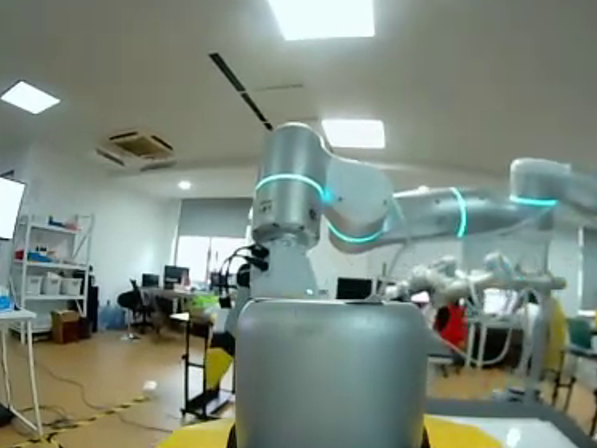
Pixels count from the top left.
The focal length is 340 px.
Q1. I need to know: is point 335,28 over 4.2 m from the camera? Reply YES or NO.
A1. NO

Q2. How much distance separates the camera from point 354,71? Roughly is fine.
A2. Estimated at 2.4 m.

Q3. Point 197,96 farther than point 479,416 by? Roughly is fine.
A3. Just about 2.3 m.

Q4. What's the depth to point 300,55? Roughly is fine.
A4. 2.3 m from the camera.

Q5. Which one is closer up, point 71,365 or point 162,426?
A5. The closer one is point 162,426.

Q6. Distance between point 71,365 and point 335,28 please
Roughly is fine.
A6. Around 3.7 m, point to point.

